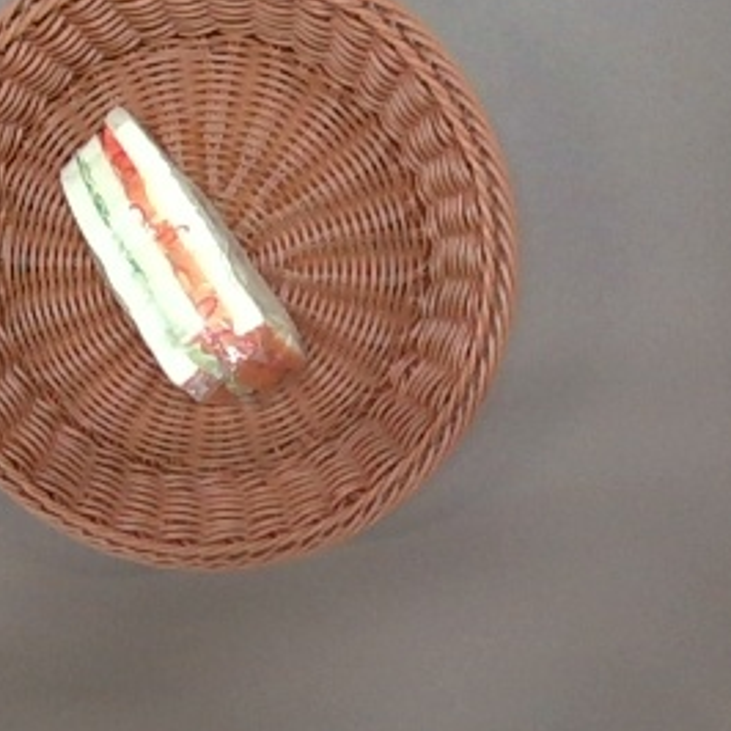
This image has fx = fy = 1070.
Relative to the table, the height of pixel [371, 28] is 2.1 inches.
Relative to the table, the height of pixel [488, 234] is 2.3 inches.
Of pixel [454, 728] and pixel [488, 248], pixel [454, 728] is lower.
